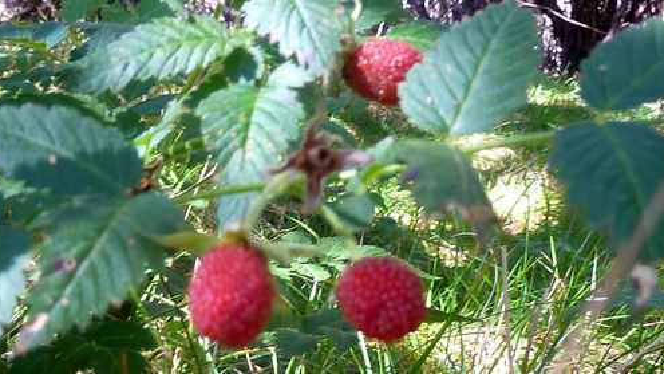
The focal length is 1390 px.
1. width of the raspberry at 230,295 (mm)? Number only.
17
